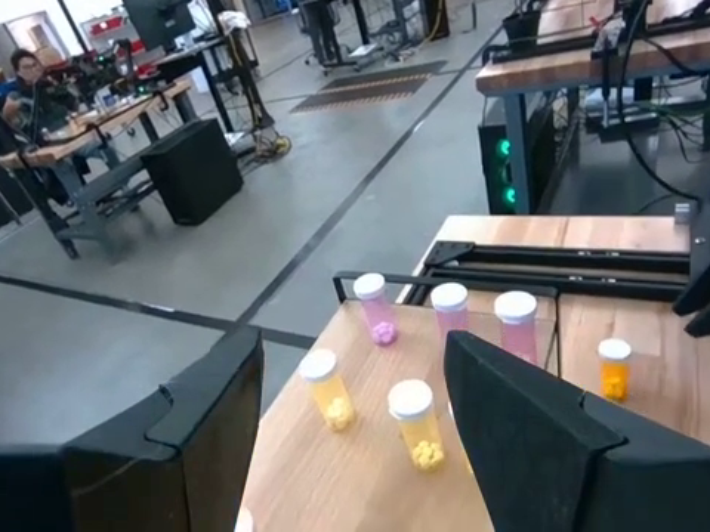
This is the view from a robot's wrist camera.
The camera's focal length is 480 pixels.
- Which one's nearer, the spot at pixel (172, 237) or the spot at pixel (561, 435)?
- the spot at pixel (561, 435)
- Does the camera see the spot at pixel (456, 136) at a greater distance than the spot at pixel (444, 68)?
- no
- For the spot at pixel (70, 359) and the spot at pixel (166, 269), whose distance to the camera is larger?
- the spot at pixel (166, 269)
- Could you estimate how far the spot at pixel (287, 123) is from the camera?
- 4.44 meters
